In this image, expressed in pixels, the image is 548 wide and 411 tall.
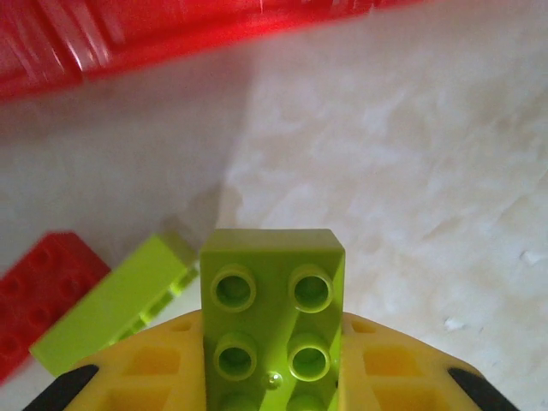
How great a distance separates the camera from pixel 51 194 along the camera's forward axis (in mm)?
156

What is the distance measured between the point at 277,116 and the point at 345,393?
12.9 cm

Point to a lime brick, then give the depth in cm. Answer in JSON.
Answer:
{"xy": [272, 300], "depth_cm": 7.1}

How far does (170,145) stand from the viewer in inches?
6.28

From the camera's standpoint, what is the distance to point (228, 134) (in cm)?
16.1

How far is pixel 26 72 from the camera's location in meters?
0.124

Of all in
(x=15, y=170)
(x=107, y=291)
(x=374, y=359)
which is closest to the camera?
(x=374, y=359)

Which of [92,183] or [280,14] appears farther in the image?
[92,183]

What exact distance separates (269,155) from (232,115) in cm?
2.6

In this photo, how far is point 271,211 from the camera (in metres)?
0.160

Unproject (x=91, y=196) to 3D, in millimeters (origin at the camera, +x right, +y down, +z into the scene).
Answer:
(-83, -6, 157)

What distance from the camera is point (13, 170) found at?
0.512 ft

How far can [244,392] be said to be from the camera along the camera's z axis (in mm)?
74

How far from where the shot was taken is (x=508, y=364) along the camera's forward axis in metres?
0.161

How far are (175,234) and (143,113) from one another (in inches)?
2.34

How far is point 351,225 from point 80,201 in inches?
5.05

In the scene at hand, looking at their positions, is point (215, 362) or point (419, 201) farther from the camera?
point (419, 201)

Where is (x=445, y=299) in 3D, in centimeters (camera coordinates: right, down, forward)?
(8.6, 4.4, 16.2)
